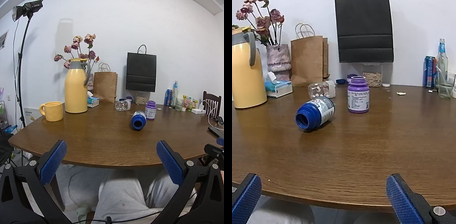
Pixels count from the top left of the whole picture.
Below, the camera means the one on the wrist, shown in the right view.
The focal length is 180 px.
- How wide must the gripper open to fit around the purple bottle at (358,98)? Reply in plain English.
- 6 centimeters or so.
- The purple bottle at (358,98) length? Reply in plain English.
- My estimate is 11 centimeters.
